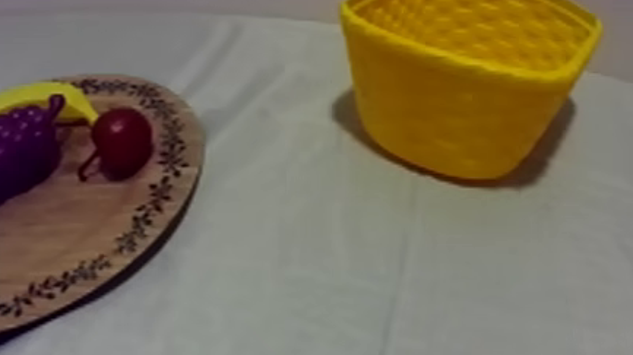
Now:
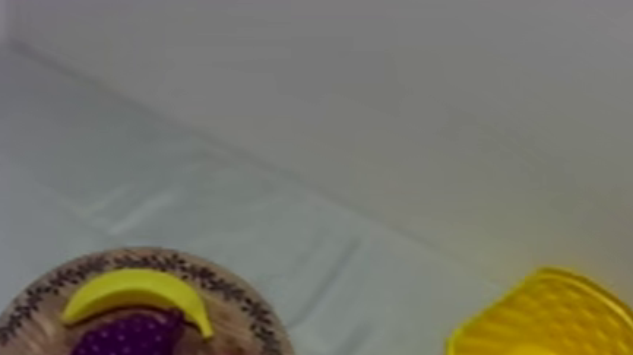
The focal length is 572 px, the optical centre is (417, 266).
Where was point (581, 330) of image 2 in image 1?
[489, 27]
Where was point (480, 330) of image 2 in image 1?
[376, 15]
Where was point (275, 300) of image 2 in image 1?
[165, 83]
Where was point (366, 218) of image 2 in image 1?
[242, 14]
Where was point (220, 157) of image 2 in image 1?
[87, 16]
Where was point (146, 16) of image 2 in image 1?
out of view
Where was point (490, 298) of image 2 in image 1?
hidden
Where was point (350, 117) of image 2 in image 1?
out of view
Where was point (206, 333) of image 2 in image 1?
[93, 119]
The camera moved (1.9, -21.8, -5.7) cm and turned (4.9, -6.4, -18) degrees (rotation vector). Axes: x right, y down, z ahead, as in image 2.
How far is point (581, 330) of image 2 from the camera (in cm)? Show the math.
Same point in image 1: (489, 27)
Lens distortion: too large to triangulate
Estimated depth ≈ 58.5 cm
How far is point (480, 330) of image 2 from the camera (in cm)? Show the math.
Same point in image 1: (376, 15)
Lens distortion: too large to triangulate
Estimated depth ≈ 50.5 cm
